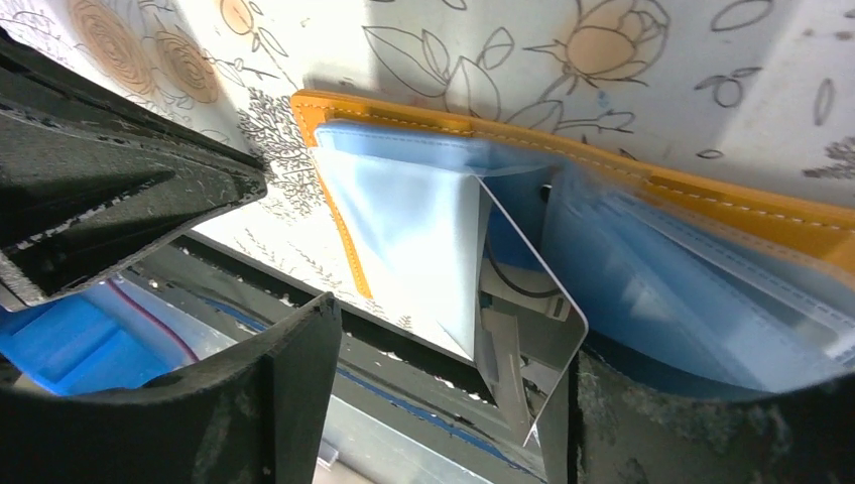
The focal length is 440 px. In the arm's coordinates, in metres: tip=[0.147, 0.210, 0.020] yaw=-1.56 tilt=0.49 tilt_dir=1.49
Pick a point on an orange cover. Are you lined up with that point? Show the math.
Orange cover: pixel (806, 226)
Going straight down, the gripper lands at: (452, 264)
Gap right in the picture ≈ 0.081 m
Gap up in the picture ≈ 0.059 m
Picture right, in the arm's axes = (cos(yaw), sin(yaw)) = (cos(-1.56), sin(-1.56)) = (0.011, -1.000)
Picture up, in the arm's axes = (-sin(yaw), cos(yaw)) = (1.000, 0.011)
Move = gap right · picture right + gap up · picture up = 0.081 · (0.011, -1.000) + 0.059 · (1.000, 0.011) = (0.060, -0.080) m
New position = tip + move = (0.147, 0.210) + (0.060, -0.080) = (0.207, 0.130) m
Length of the move = √(0.060² + (-0.080)²) = 0.100 m
Lined up (within 0.02 m)? 0.100 ≥ 0.02, so no
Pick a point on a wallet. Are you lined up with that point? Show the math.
Wallet: pixel (538, 237)
Going straight down, the gripper lands at: (452, 264)
Gap right in the picture ≈ 0.031 m
Gap up in the picture ≈ 0.049 m
Picture right, in the arm's axes = (cos(yaw), sin(yaw)) = (cos(-1.56), sin(-1.56)) = (0.011, -1.000)
Picture up, in the arm's axes = (-sin(yaw), cos(yaw)) = (1.000, 0.011)
Move = gap right · picture right + gap up · picture up = 0.031 · (0.011, -1.000) + 0.049 · (1.000, 0.011) = (0.049, -0.030) m
New position = tip + move = (0.147, 0.210) + (0.049, -0.030) = (0.196, 0.180) m
Length of the move = √(0.049² + (-0.030)²) = 0.057 m
Lined up (within 0.02 m)? 0.057 ≥ 0.02, so no
